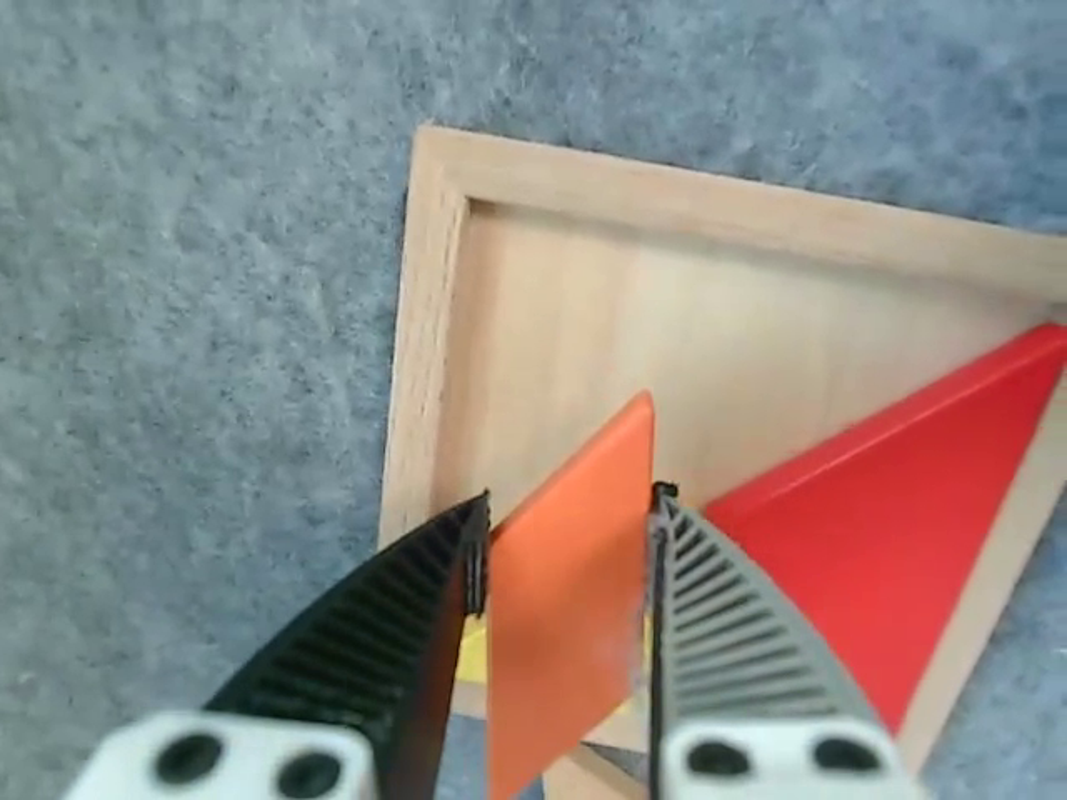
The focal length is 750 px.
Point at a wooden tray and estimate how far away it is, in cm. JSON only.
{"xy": [572, 282], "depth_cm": 13.5}
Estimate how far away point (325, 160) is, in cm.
13.5
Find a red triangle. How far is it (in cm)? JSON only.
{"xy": [869, 525], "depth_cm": 13.7}
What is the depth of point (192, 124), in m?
0.135
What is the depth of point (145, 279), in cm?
14.7
